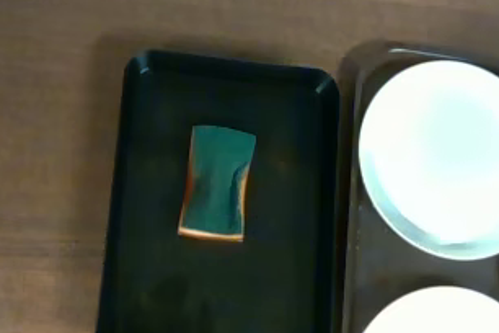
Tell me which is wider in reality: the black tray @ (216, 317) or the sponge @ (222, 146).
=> the black tray
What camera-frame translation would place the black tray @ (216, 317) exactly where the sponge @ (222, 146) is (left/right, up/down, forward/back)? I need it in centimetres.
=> right by 0.6 centimetres, up by 14.8 centimetres and forward by 0.3 centimetres
